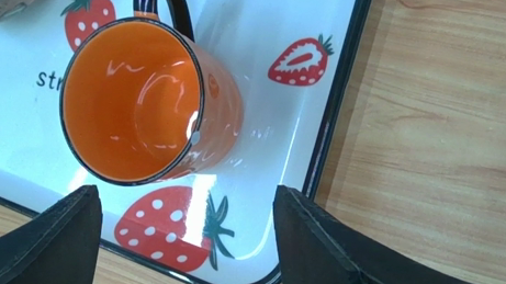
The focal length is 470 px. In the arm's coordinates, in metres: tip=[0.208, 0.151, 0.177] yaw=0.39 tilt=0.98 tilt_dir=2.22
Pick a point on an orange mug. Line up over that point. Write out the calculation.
Orange mug: pixel (149, 93)
Going straight down, the gripper lands at: (283, 178)
Gap right in the image ≈ -0.090 m
Gap up in the image ≈ 0.059 m
Image right, in the arm's axes = (cos(yaw), sin(yaw)) = (cos(0.39), sin(0.39)) = (0.925, 0.380)
Image up, in the arm's axes = (-sin(yaw), cos(yaw)) = (-0.380, 0.925)
Move = gap right × image right + gap up × image up = -0.090 × (0.925, 0.380) + 0.059 × (-0.380, 0.925) = (-0.106, 0.020) m
New position = tip + move = (0.208, 0.151) + (-0.106, 0.020) = (0.102, 0.171) m
Distance to move = √((-0.106)² + 0.020²) = 0.108 m
Lined up before the move (within 0.02 m)? 0.108 ≥ 0.02, so no
